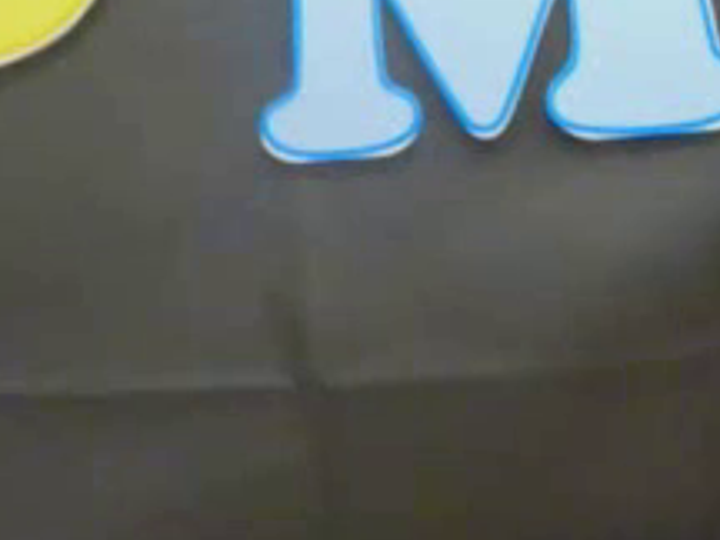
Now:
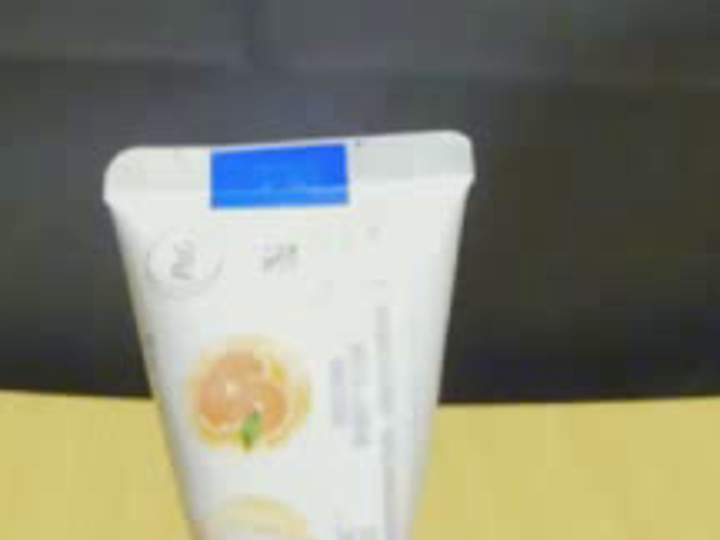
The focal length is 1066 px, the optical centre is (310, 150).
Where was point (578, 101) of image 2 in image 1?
[571, 383]
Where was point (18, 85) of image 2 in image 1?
[111, 411]
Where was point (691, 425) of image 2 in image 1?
out of view
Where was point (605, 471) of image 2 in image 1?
out of view
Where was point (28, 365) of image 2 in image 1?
out of view
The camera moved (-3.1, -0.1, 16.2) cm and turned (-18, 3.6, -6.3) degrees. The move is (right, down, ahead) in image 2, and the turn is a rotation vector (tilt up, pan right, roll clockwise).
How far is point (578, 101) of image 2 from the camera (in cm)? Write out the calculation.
Same point in image 1: (571, 383)
Lens distortion: too large to triangulate
Depth by eye ≈ 72.4 cm
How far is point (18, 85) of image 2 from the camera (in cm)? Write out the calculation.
Same point in image 1: (111, 411)
Lens distortion: too large to triangulate
Depth by eye ≈ 70.4 cm
